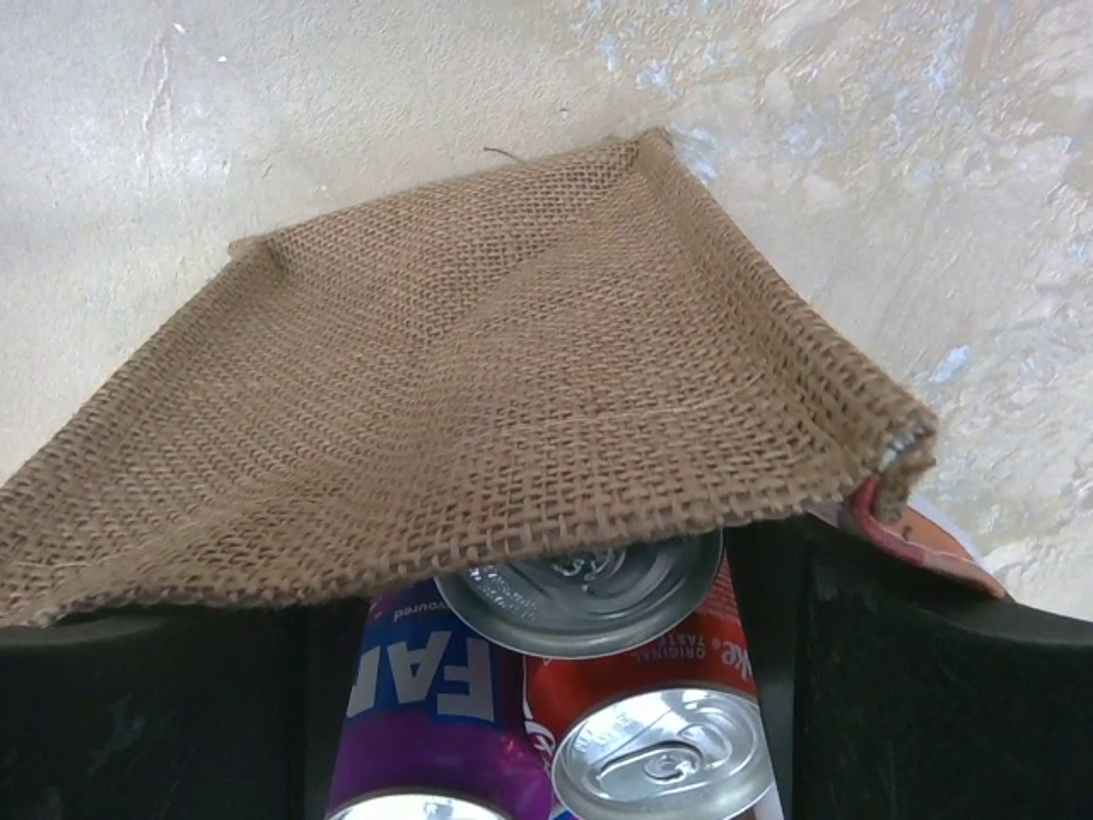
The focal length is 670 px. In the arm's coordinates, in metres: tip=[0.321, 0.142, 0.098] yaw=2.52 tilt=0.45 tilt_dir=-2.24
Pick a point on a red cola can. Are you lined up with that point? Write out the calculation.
Red cola can: pixel (646, 730)
Spot straight below the gripper: (552, 490)
Offset right in the picture ≈ 0.020 m
Offset up in the picture ≈ -0.047 m
Picture right, in the arm's axes = (cos(yaw), sin(yaw)) = (cos(2.52), sin(2.52)) = (-0.813, 0.582)
Picture up, in the arm's axes = (-sin(yaw), cos(yaw)) = (-0.582, -0.813)
Move = offset right × picture right + offset up × picture up = 0.020 × (-0.813, 0.582) + (-0.047) × (-0.582, -0.813) = (0.011, 0.050) m
Target = tip + move = (0.321, 0.142) + (0.011, 0.050) = (0.332, 0.192) m
Distance to move = √(0.011² + 0.050²) = 0.051 m
Lined up (within 0.02 m)? 0.051 ≥ 0.02, so no
